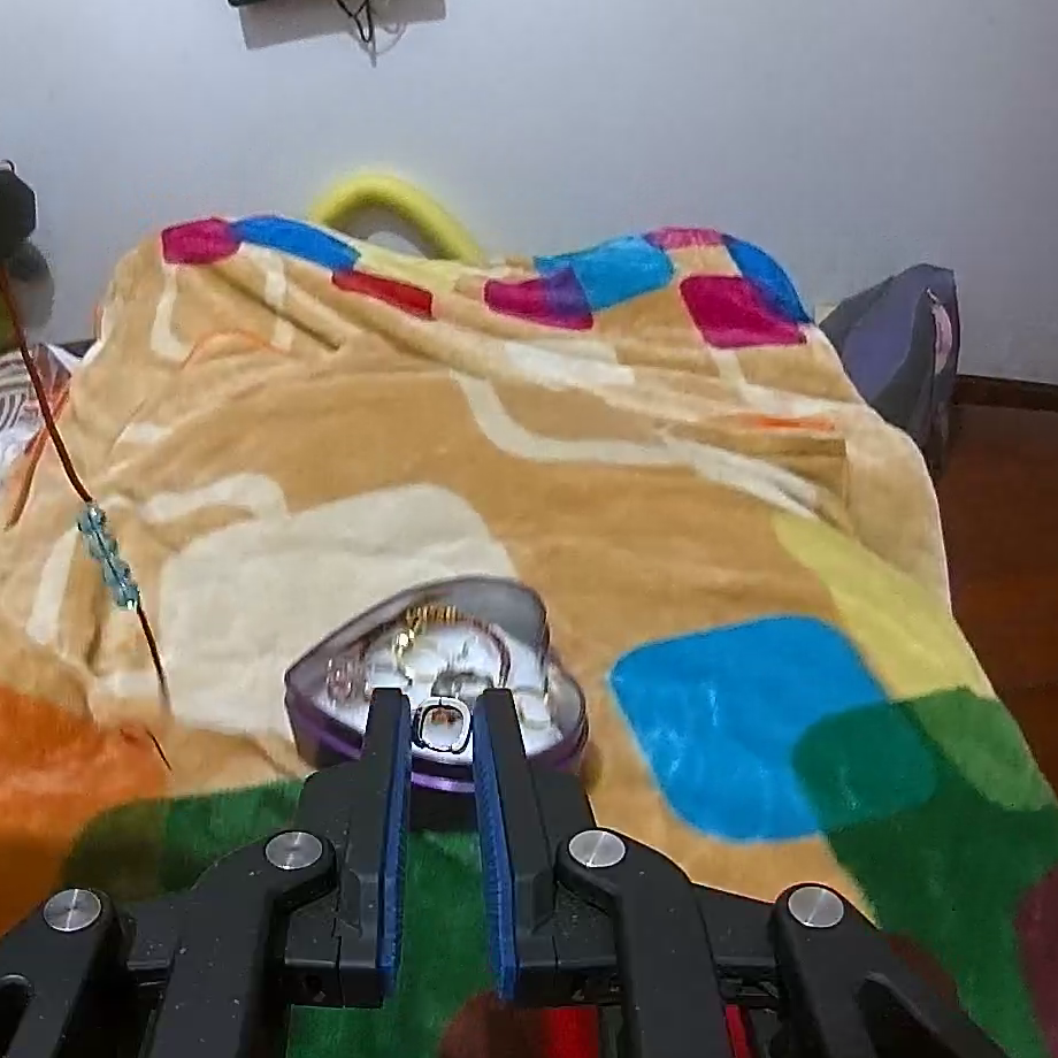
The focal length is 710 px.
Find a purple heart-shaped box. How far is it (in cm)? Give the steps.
Position in the image: (533, 628)
Edges: (288, 721), (559, 667)
Apparent size = √((559 - 288)² + (721 - 667)²) = 276 px
Actual size ≈ 9.4 cm
Distance = focal length × actual size / apparent size = 710 × 9.4 / 276 = 24.2 cm
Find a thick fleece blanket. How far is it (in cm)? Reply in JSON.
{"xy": [681, 491], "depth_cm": 34.6}
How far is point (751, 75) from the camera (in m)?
1.05
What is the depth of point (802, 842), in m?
0.19
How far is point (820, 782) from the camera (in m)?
0.20
